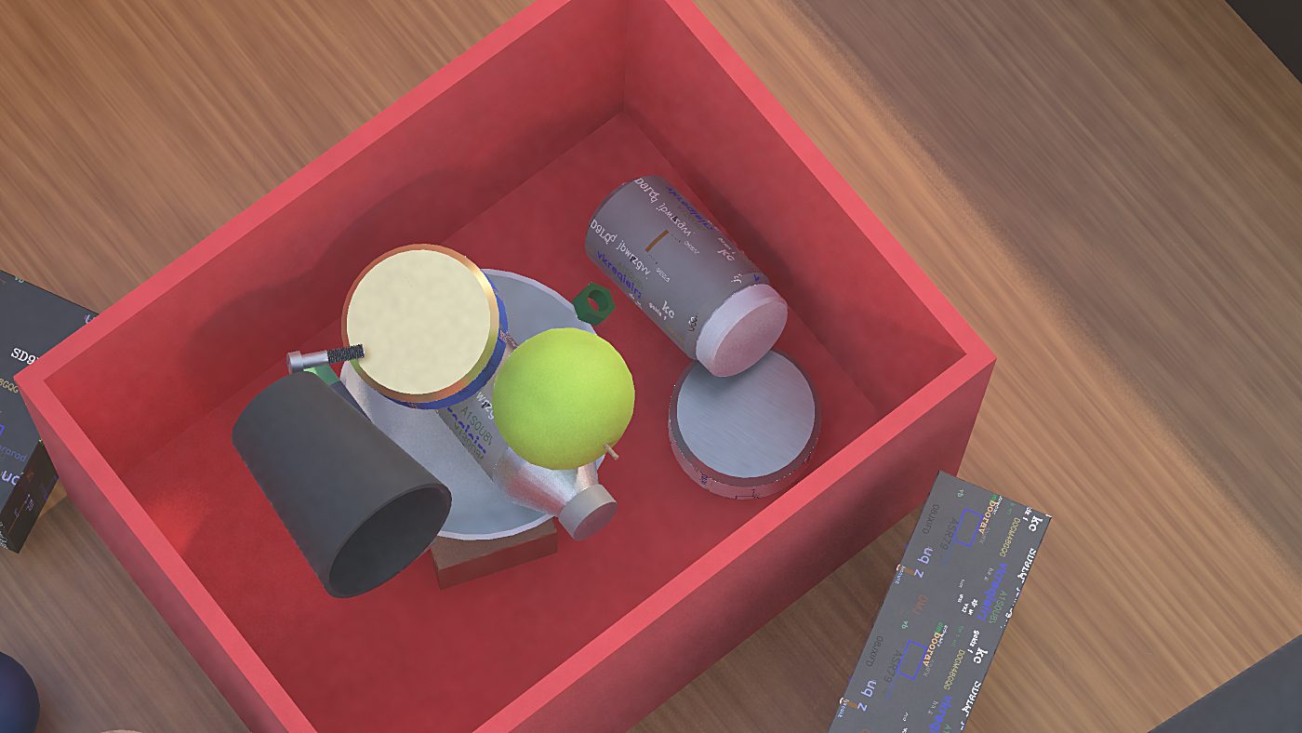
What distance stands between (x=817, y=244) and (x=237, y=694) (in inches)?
15.39

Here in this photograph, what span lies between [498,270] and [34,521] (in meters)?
0.298

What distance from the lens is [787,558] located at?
2019 millimetres

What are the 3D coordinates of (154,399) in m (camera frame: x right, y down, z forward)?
(-0.269, 0.018, 2.085)

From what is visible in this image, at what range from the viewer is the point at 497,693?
212.1 cm

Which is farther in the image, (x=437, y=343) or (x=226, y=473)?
(x=226, y=473)

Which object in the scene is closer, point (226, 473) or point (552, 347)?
point (552, 347)

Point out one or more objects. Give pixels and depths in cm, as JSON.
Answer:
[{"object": "cup", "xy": [338, 484], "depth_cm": 193.4}]

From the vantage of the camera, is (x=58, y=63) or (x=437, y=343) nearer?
(x=437, y=343)

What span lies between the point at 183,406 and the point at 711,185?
321 mm

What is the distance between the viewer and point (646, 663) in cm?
199.3

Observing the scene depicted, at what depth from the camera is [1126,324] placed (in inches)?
86.47

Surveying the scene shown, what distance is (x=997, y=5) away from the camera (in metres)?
2.255

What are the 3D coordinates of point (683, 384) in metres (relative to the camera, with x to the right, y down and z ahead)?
(0.018, 0.010, 2.140)

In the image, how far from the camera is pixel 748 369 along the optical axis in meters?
2.144

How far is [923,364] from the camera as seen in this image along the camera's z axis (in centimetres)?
203.7

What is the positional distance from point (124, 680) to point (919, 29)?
59.6cm

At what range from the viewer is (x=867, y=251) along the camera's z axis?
1.992m
